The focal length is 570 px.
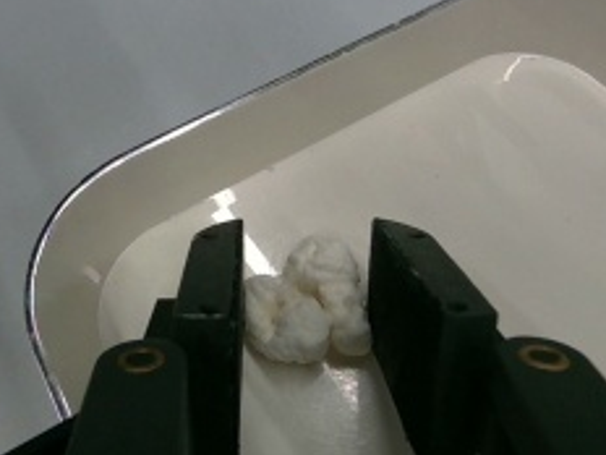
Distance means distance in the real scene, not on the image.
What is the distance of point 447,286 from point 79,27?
0.442 ft

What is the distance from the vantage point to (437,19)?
0.137 metres

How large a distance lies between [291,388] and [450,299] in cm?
4.6

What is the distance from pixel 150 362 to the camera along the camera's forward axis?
0.210 ft

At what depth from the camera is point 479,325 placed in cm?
6.8

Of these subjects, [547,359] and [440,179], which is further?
[440,179]

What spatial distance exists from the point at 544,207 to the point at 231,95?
0.079m

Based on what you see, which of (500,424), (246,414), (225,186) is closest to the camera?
(500,424)

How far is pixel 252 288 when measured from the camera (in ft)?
0.307

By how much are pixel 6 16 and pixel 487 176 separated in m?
0.141

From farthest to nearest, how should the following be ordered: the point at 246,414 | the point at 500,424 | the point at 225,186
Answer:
the point at 225,186, the point at 246,414, the point at 500,424

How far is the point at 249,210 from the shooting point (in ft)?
0.414

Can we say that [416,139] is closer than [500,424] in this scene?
No

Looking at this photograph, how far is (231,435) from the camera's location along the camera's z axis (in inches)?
2.79

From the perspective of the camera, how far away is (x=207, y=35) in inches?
6.19

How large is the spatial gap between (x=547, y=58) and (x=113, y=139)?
11.2cm

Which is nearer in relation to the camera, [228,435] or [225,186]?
[228,435]

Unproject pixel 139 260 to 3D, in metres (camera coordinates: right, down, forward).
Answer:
(-0.035, 0.007, 0.119)

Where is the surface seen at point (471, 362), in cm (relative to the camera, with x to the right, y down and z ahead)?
(2.0, 1.6, 7.0)

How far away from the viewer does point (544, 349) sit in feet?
0.224

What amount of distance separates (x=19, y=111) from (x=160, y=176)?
0.177ft

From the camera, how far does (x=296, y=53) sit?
6.07 inches

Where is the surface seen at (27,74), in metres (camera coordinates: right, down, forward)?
(-0.075, -0.042, 0.149)
